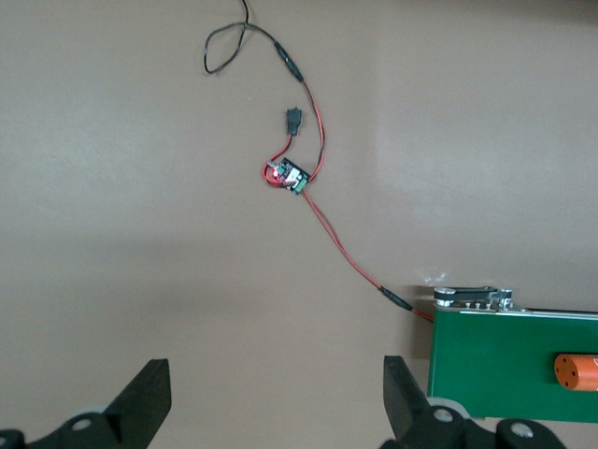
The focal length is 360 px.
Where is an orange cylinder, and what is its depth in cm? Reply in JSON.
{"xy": [577, 372], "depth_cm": 46.2}
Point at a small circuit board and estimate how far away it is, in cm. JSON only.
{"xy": [293, 176], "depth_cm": 53.5}
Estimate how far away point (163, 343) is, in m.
0.567
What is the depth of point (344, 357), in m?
0.569
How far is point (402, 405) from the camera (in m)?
0.122
